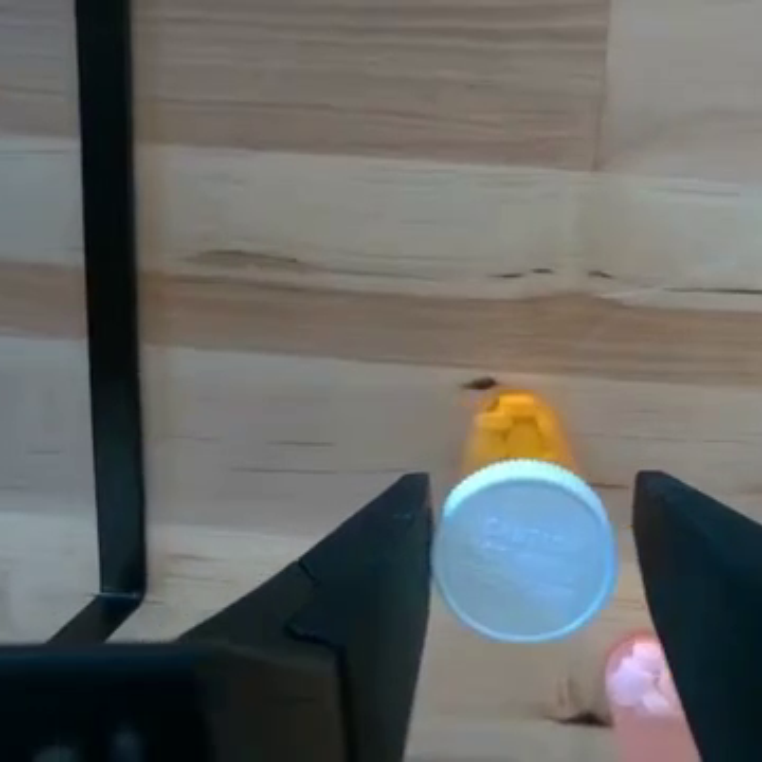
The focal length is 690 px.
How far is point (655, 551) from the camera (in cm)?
9.6
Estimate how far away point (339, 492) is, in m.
0.162
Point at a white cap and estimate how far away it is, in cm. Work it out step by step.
Position in the image: (523, 547)
Opposite edges: (516, 459), (532, 643)
Size in the image = √((532 - 516)² + (643 - 459)²) = 185 px
Physical size ≈ 2.6 cm
Distance = focal length × physical size / size in the image = 690 × 2.6 / 185 = 9.7 cm
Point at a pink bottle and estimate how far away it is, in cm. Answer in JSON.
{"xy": [650, 729], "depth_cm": 17.2}
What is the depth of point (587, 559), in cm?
9.6
